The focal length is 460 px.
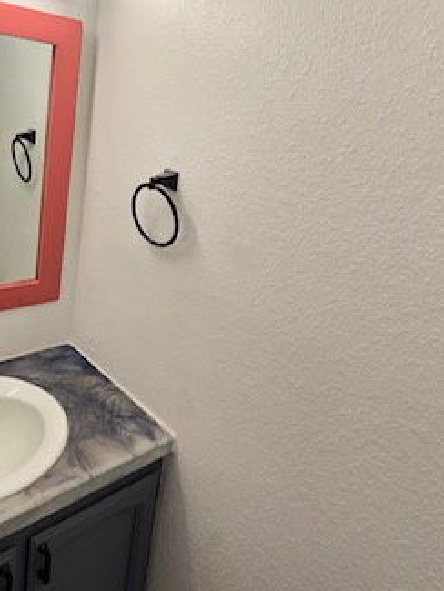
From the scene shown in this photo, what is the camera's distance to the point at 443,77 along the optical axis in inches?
28.7

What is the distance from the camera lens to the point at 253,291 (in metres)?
1.05

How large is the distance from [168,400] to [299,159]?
749 mm

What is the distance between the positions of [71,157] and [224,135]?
58cm

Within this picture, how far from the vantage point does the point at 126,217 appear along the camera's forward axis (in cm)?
130

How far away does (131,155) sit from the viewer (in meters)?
1.23

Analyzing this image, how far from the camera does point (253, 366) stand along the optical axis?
1093 mm

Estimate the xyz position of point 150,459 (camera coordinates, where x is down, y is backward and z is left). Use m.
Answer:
(0.41, -1.29, 0.20)

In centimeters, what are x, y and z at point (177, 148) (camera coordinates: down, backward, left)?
(-37, -112, 11)

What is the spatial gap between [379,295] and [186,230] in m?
0.48

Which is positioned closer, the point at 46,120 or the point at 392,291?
the point at 392,291

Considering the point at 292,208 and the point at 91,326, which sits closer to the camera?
the point at 292,208

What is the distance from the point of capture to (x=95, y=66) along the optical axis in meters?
1.28

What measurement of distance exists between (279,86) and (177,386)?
790 mm

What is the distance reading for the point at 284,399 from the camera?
106 centimetres

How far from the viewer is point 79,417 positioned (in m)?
1.31

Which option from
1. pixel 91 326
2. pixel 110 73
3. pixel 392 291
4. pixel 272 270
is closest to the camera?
pixel 392 291

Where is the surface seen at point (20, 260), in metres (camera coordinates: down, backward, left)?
(-0.11, -1.39, 0.64)

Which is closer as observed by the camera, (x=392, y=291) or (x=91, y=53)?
(x=392, y=291)

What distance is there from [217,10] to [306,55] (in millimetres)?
266

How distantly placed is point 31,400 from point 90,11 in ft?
3.75

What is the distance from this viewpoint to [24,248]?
139cm

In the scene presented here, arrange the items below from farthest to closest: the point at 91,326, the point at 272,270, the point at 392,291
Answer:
the point at 91,326 > the point at 272,270 > the point at 392,291
